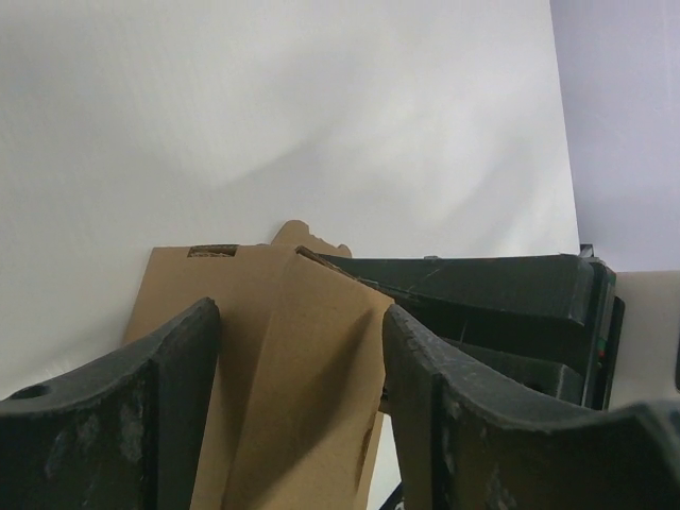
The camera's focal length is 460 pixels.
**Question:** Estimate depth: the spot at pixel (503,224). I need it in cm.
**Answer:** 46.2

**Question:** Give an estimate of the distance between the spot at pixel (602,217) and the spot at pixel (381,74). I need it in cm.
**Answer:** 50.0

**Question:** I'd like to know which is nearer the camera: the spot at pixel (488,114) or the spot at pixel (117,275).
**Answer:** spot at pixel (117,275)

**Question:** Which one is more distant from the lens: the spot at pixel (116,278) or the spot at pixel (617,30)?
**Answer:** spot at pixel (617,30)

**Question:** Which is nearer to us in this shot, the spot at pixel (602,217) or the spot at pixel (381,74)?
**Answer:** spot at pixel (381,74)

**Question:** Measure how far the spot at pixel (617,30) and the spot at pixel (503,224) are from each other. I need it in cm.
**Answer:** 32.7

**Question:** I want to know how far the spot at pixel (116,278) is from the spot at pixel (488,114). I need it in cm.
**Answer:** 37.1

